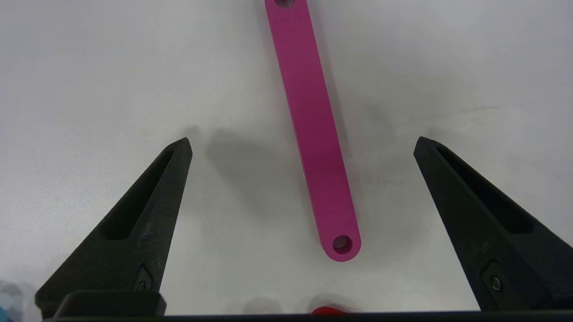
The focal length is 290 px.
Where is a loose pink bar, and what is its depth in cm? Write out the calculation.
Location: (313, 130)
Edges: (295, 133), (334, 123)
Apparent size = √((334 − 295)² + (133 − 123)²) = 40 px
Real size ≈ 1.8 cm
Depth = focal length × real size / apparent size = 290 × 1.8 / 40 = 13.1 cm
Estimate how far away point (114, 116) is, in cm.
13.6
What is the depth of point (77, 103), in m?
0.136
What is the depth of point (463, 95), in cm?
13.6
